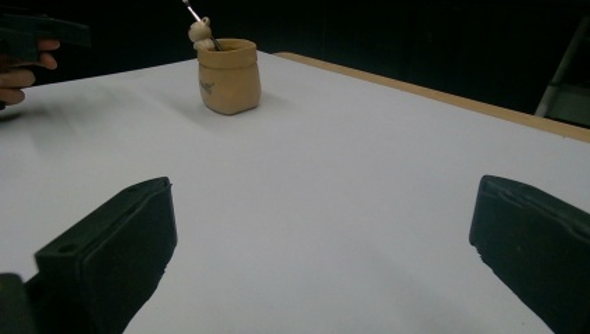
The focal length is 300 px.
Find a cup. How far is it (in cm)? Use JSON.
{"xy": [228, 66], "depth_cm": 35.0}
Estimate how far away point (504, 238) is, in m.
0.071
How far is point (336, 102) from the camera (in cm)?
41.8
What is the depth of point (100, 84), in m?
0.485
